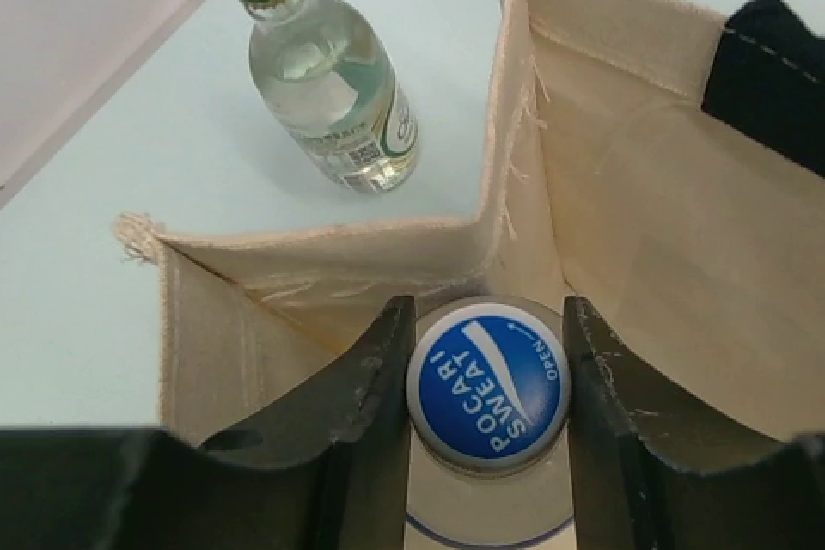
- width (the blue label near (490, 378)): 2.6 centimetres
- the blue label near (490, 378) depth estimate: 12.4 centimetres
